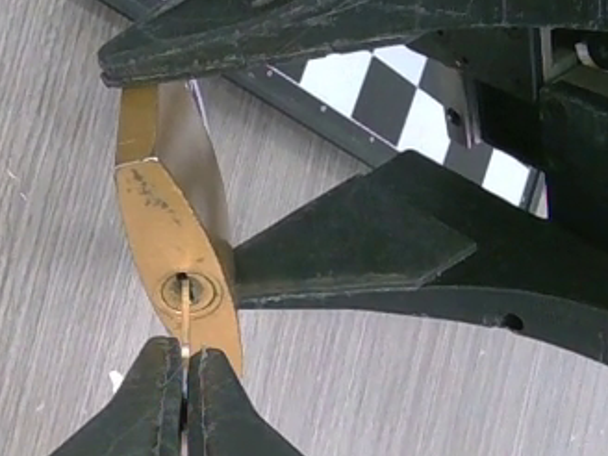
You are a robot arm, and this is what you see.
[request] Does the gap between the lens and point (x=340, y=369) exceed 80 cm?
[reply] no
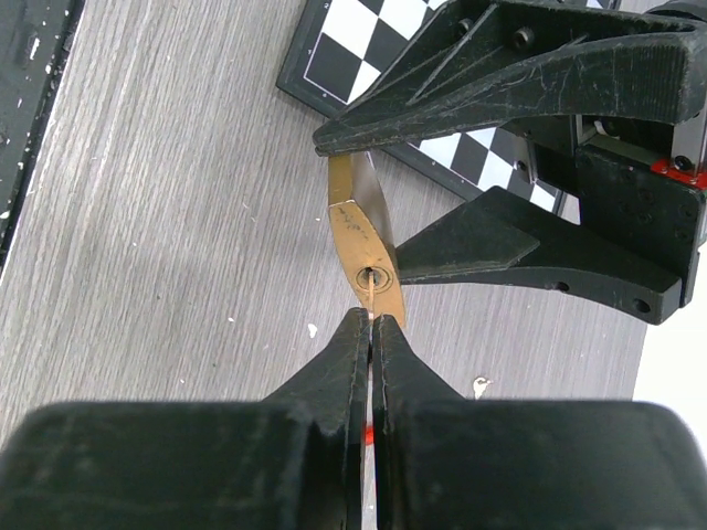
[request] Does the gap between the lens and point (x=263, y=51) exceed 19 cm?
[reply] yes
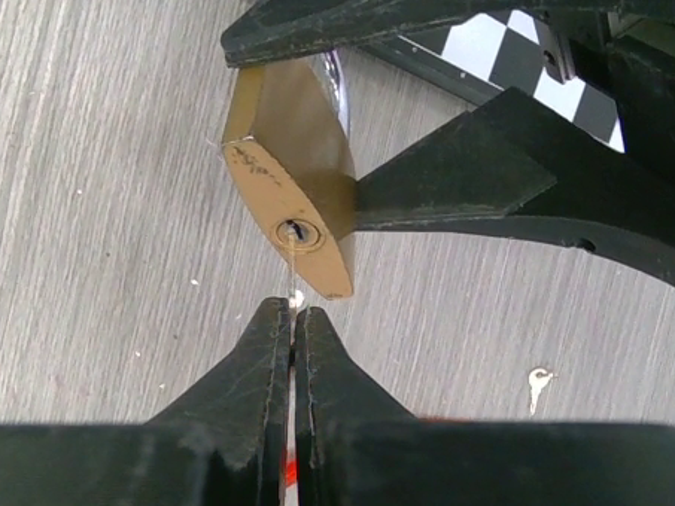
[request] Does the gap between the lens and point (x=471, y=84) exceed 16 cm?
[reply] yes
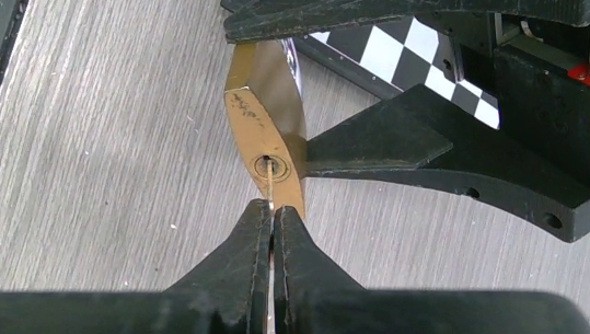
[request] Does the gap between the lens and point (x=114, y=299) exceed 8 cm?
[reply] no
